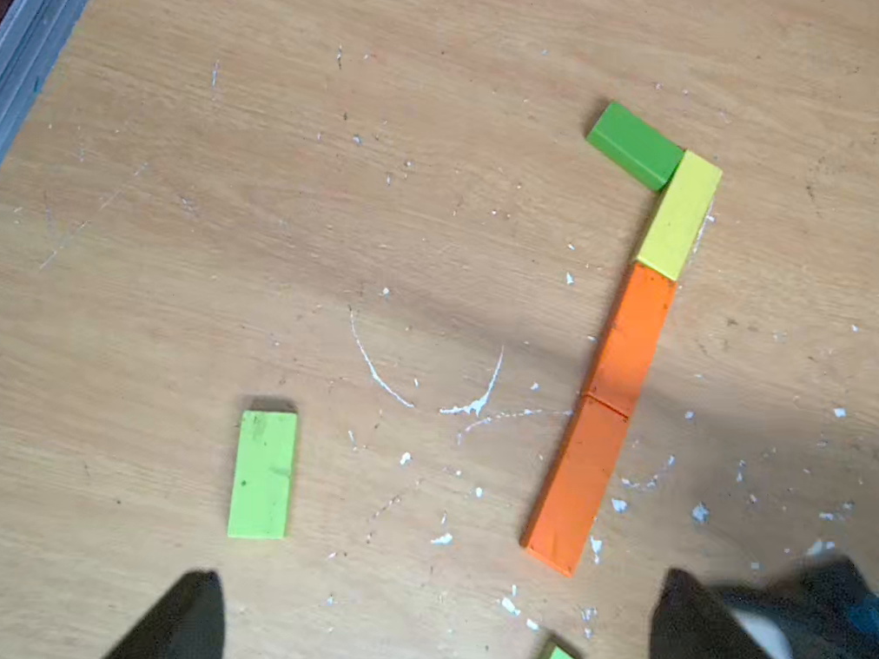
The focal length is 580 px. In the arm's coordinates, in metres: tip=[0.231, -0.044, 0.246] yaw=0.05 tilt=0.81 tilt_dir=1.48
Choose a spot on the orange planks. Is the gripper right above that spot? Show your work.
Orange planks: at (628, 346)
Spot straight below the gripper: (356, 518)
Offset right in the image ≈ 0.163 m
Offset up in the image ≈ 0.091 m
Image right, in the arm's axes = (cos(yaw), sin(yaw)) = (cos(0.05), sin(0.05)) = (0.999, 0.050)
Image up, in the arm's axes = (-sin(yaw), cos(yaw)) = (-0.050, 0.999)
Move = offset right · image right + offset up · image up = 0.163 · (0.999, 0.050) + 0.091 · (-0.050, 0.999) = (0.158, 0.099) m
Target = tip + move = (0.231, -0.044) + (0.158, 0.099) = (0.389, 0.055) m
Distance to move = √(0.158² + 0.099²) = 0.186 m
Lined up (within 0.02 m)? 0.186 ≥ 0.02, so no
